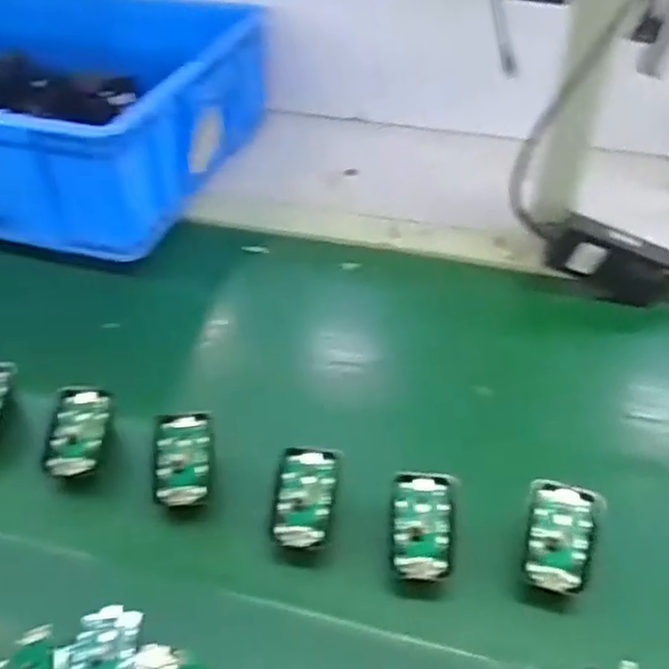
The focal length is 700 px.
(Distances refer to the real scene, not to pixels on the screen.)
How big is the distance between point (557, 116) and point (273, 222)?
0.313 meters

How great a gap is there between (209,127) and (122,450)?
16.71 inches

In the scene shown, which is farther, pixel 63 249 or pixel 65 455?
pixel 63 249

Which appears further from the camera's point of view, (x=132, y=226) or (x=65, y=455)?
(x=132, y=226)

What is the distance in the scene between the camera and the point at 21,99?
3.079ft

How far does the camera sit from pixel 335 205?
0.790m

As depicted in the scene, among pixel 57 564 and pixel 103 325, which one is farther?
pixel 103 325

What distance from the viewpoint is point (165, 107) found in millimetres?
706

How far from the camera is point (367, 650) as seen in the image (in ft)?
1.342

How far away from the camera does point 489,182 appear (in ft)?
2.506

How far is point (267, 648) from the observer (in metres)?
0.420

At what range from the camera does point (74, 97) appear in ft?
3.243

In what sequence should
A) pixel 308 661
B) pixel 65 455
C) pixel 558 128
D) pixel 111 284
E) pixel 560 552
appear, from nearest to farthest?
pixel 308 661
pixel 560 552
pixel 65 455
pixel 558 128
pixel 111 284

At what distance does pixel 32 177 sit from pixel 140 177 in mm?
98

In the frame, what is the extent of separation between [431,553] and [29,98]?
2.701ft

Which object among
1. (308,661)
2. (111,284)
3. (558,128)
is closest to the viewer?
(308,661)

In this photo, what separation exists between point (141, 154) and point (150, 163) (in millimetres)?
13

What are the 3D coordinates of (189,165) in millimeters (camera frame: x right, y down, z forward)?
(-161, -187, 777)

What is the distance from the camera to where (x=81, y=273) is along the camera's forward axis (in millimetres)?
694

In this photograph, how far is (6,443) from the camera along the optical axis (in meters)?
0.548

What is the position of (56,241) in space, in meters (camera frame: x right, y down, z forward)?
(-0.276, -0.092, 0.698)

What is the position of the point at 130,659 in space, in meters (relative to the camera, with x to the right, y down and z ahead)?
(-0.117, 0.187, 0.404)
